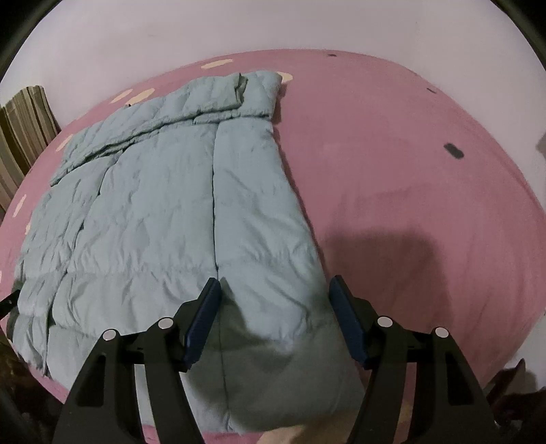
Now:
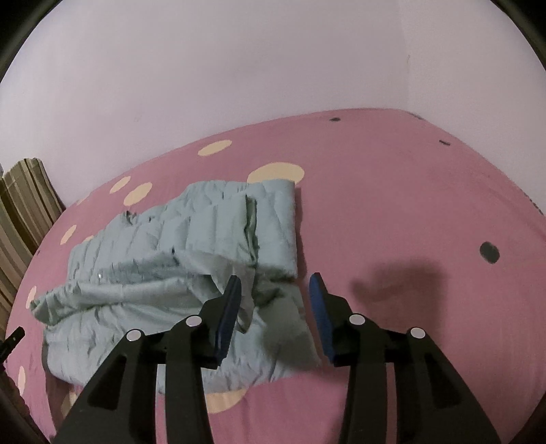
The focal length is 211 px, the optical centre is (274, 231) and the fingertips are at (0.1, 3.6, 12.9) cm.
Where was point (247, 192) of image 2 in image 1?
[241, 76]
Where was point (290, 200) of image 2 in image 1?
[276, 81]
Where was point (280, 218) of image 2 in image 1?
[265, 87]
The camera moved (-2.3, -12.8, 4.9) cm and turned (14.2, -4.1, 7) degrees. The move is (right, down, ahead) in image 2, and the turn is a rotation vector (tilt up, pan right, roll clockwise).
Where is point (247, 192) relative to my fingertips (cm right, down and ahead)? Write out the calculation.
Same point in image 1: (241, 76)
Lens distortion: too large to triangulate
Estimated depth ≈ 30.9 cm
Right of the camera ≈ -4.1 cm
Down from the camera ≈ -5.8 cm
Offset = (right, down, depth) - fingertips = (-4.1, -5.8, 30.9) - (0.1, 3.6, 12.9) = (-4.2, -9.4, 18.0) cm
If I closed now, would that point be between the fingertips? no
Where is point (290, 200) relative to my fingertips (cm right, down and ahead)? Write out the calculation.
Same point in image 1: (276, 81)
Lens distortion: too large to triangulate
Estimated depth ≈ 29.0 cm
Right of the camera = (x - centre x) × depth / focal length = (290 - 274) × 29.0 / 211 = 2.2 cm
Down from the camera = (y - centre y) × depth / focal length = (200 - 231) × 29.0 / 211 = -4.3 cm
Offset = (right, down, depth) - fingertips = (2.2, -4.3, 29.0) - (0.1, 3.6, 12.9) = (2.1, -7.9, 16.1) cm
If I closed now, would that point be between the fingertips? no
